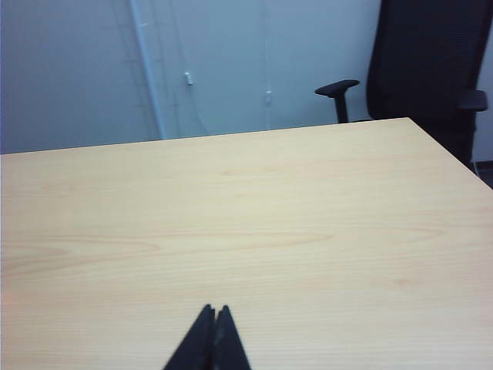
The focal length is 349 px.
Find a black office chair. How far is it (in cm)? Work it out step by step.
Pixel: (427, 69)
Edge pixels: (367, 75), (476, 81)
Span in the image = sqrt((476 - 367)**2 + (81 - 75)**2) = 109 px
Physical span ~ 42.0 cm
Distance from the camera = focal length * physical span / span in the image = 349 * 42.0 / 109 = 134.5 cm
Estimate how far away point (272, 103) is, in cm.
177.3
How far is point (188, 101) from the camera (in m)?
1.797
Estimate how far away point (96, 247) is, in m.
0.415
